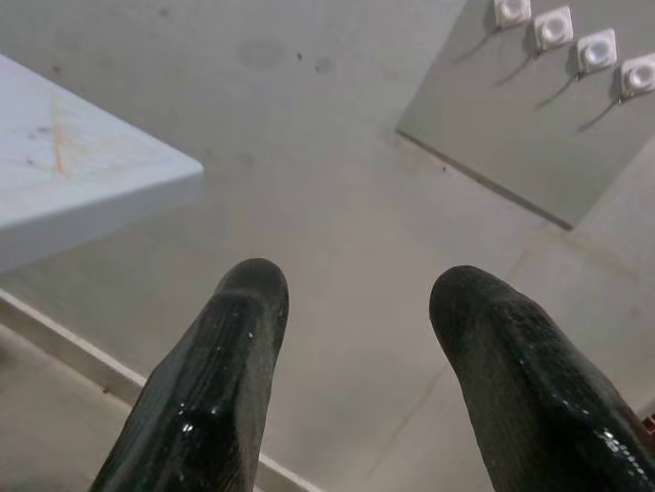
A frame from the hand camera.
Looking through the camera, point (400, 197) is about six hundred forty-three millimetres away.
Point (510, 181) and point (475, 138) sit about eighty millimetres from each other.
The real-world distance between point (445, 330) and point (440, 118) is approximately five hundred fifty-one millimetres.
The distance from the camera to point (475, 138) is five hundred eighty-seven millimetres.
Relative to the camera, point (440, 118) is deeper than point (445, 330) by four hundred ninety-six millimetres.
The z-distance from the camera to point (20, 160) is three hundred thirty-two millimetres.
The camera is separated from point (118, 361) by nine hundred eight millimetres.
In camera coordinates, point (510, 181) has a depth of five hundred ninety-six millimetres.
